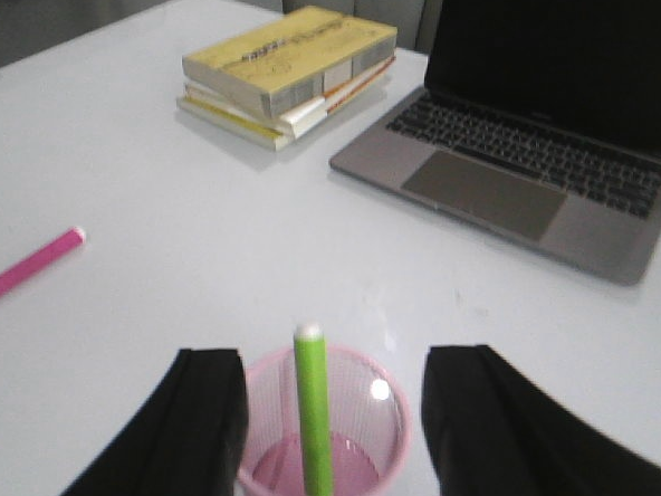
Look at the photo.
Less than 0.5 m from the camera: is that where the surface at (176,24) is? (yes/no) No
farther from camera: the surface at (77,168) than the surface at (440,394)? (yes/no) Yes
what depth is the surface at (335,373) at 0.296 m
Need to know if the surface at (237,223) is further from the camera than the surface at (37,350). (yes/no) Yes
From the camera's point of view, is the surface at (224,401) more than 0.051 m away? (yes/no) Yes
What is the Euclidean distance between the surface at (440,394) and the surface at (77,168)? 0.548 m
